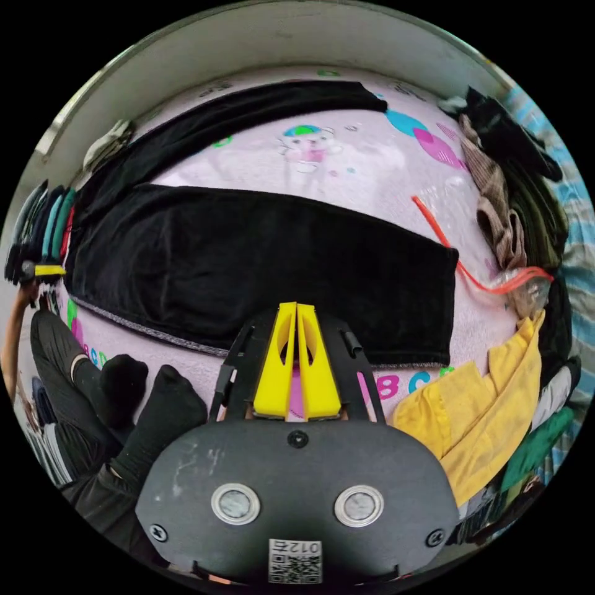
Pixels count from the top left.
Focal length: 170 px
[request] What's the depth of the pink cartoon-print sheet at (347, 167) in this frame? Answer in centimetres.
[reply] 26.8 cm
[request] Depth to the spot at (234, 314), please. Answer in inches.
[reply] 9.9 in
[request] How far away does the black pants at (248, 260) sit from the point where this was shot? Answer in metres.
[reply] 0.257 m
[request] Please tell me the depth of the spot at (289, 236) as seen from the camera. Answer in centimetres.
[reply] 25.8 cm
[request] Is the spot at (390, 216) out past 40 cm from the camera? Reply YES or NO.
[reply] NO
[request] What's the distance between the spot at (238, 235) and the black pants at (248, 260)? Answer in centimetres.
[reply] 4.9 cm
